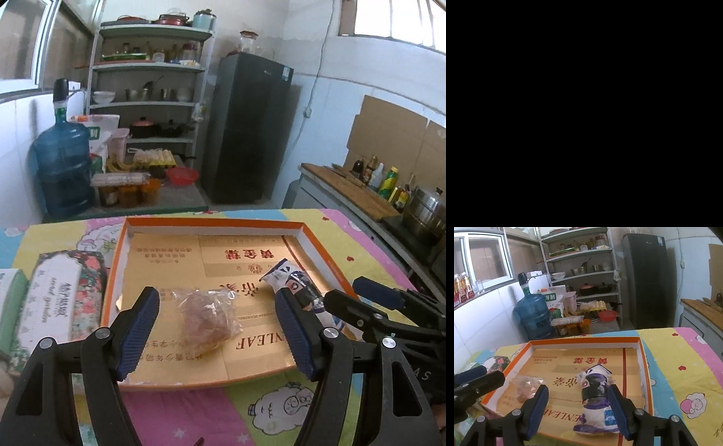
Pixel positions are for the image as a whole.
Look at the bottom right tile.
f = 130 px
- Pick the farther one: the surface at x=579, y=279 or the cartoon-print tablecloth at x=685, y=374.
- The farther one is the surface at x=579, y=279.
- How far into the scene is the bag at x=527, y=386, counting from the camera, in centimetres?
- Somewhere near 18.4 centimetres.
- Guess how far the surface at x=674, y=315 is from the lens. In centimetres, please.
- It's 177.4 centimetres away.
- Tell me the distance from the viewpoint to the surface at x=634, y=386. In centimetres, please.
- Close to 19.9 centimetres.
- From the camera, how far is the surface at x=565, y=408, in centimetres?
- Roughly 18.2 centimetres.
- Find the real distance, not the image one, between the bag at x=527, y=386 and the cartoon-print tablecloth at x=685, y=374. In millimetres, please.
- Best guess: 301 millimetres.
